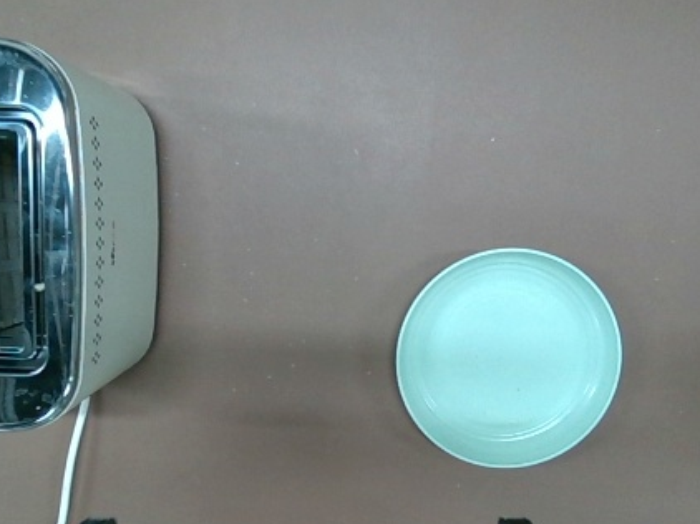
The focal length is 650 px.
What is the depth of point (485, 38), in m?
0.555
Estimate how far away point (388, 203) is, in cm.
57.3
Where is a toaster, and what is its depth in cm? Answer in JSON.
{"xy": [40, 153], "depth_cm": 39.0}
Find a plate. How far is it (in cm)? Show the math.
Pixel: (508, 347)
Endpoints: (397, 358), (621, 358)
Apparent size = 621 − 397 = 224 px
True size ≈ 19.9 cm
Distance = focal length × true size ÷ apparent size = 650 × 19.9 ÷ 224 = 57.7 cm
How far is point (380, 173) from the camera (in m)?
0.570
